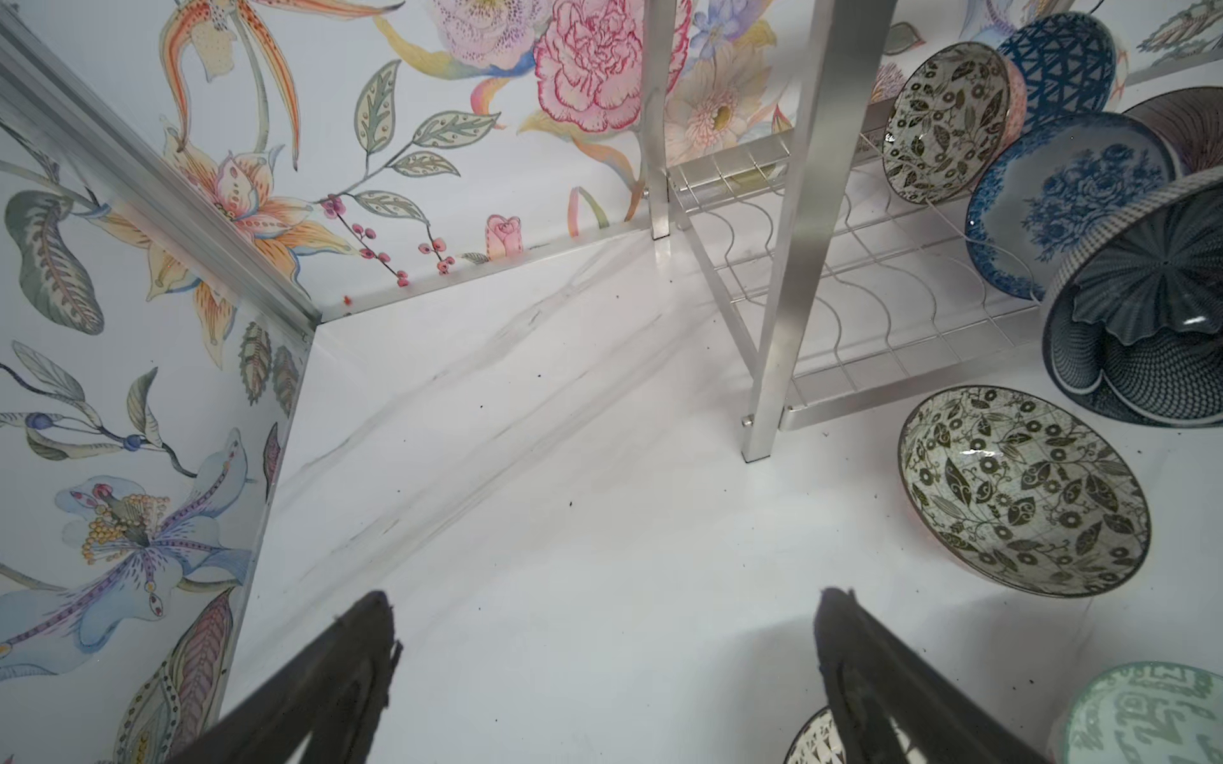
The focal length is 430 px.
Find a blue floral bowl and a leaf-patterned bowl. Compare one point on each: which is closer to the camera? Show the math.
Blue floral bowl: pixel (1089, 163), depth ≈ 31.3 cm
Leaf-patterned bowl: pixel (1021, 489), depth ≈ 28.1 cm
Compare the depths: 28.1 < 31.3
Closer: leaf-patterned bowl
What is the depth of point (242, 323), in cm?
48.4
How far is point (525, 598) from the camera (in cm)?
31.8
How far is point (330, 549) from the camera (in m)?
0.37
